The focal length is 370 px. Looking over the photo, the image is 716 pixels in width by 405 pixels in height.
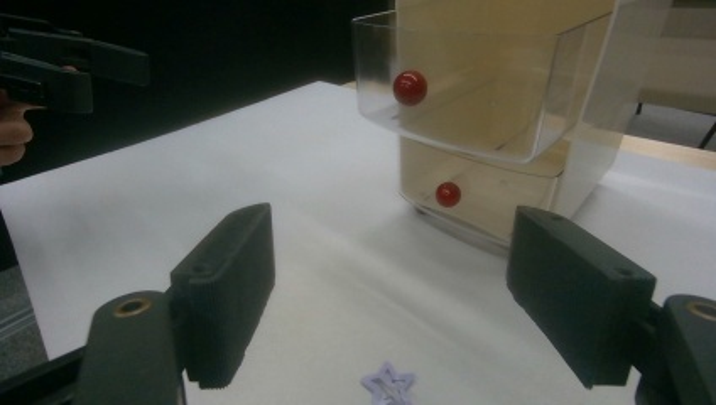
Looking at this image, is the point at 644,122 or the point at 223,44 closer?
the point at 223,44

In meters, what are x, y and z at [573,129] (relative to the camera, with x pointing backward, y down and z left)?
(-0.199, -0.040, -0.118)

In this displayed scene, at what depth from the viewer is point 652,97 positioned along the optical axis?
56.24 inches

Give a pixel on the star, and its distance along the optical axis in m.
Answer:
[389, 383], 0.204 m

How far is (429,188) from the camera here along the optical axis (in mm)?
296

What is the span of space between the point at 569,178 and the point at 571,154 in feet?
0.085

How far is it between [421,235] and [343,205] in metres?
0.083

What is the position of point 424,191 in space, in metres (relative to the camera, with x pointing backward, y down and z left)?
(-0.301, -0.009, -0.055)

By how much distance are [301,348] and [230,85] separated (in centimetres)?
89.4

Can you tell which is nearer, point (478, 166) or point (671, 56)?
point (478, 166)

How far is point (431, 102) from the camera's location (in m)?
0.188

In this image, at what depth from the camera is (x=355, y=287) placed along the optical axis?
26.5 cm

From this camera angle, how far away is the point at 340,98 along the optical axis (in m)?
0.601

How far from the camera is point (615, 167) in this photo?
36.9 cm

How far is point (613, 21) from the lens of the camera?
172mm

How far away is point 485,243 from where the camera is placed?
29.4 cm

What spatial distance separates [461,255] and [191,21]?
0.866 m

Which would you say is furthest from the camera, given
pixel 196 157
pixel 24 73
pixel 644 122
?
pixel 644 122
